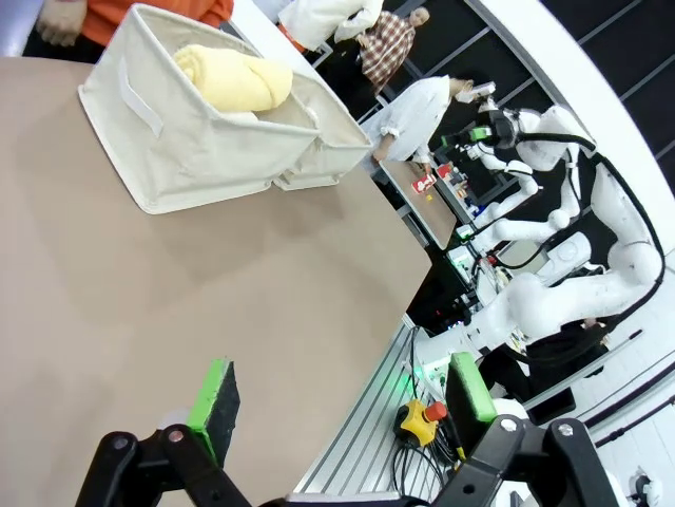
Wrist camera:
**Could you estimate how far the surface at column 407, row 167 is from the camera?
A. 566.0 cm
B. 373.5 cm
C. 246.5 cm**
C.

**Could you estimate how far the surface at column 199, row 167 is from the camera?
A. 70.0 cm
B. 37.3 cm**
B.

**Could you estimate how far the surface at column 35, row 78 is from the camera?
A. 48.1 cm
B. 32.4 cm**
B.

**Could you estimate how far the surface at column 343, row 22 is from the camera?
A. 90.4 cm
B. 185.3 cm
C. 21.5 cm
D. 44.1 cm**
B.

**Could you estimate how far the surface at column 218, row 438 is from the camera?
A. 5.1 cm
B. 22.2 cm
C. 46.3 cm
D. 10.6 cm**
D.

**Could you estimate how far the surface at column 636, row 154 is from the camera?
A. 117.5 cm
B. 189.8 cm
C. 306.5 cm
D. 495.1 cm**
C.

